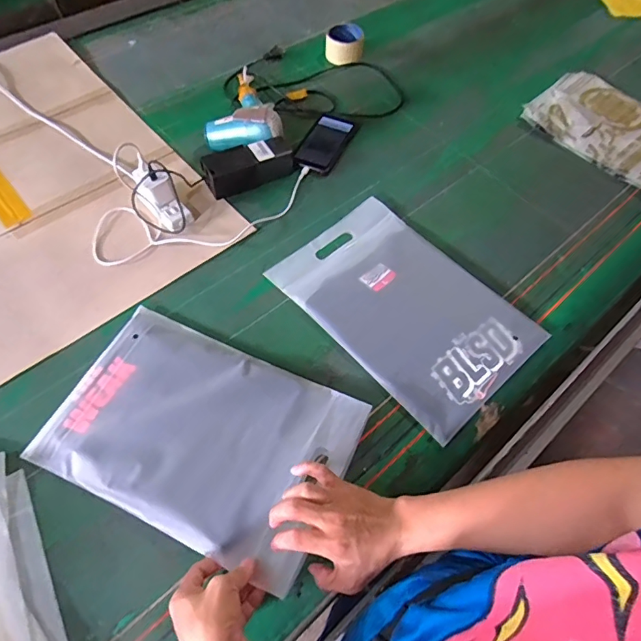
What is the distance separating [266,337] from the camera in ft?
2.26

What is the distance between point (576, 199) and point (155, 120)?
802 mm

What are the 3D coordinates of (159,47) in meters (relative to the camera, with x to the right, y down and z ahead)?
(-0.356, -0.603, 1.031)

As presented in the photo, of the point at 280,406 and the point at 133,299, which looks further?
the point at 133,299

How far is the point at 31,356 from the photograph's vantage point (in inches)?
26.09

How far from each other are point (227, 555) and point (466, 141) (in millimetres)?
828

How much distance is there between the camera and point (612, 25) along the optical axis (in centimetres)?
126.5

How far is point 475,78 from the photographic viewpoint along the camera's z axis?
108.0cm

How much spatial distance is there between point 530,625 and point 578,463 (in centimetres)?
18.8

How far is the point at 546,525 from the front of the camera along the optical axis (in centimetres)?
43.8

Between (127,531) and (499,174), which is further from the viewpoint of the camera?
(499,174)

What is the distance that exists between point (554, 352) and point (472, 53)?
83.2 cm

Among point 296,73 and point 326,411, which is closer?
point 326,411

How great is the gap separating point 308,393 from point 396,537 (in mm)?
208

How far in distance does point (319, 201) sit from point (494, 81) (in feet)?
1.97

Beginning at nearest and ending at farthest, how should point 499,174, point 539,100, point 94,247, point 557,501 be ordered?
point 557,501 < point 94,247 < point 499,174 < point 539,100

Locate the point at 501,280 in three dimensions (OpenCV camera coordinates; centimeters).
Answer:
(28.9, -6.4, 74.6)

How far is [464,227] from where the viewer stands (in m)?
0.80

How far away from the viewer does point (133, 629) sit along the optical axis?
49.9 cm

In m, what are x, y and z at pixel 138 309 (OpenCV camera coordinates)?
(-0.267, -0.017, 0.686)

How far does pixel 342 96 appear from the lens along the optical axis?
0.98 meters

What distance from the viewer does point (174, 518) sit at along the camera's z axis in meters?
0.53

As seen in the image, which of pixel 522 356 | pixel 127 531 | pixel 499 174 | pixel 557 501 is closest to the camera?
pixel 557 501
